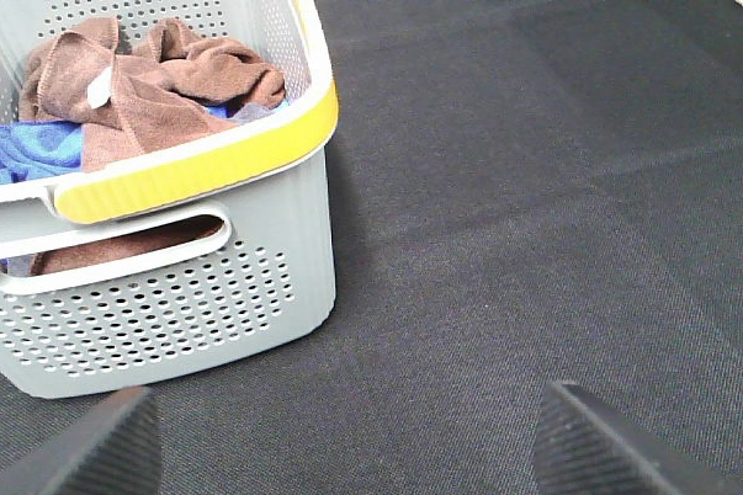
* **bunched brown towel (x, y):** 153,104
